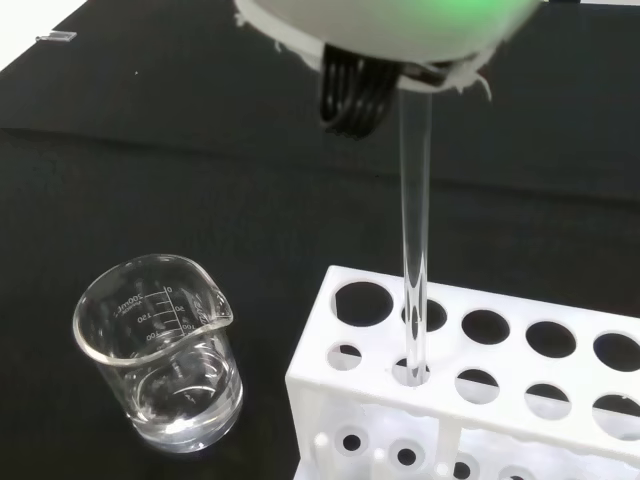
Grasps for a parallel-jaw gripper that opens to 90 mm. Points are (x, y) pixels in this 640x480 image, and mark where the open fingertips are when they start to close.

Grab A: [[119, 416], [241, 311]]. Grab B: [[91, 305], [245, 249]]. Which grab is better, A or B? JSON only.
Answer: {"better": "A", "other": "slips"}

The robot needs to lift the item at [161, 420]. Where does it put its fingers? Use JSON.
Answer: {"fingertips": [[73, 379], [242, 303]]}

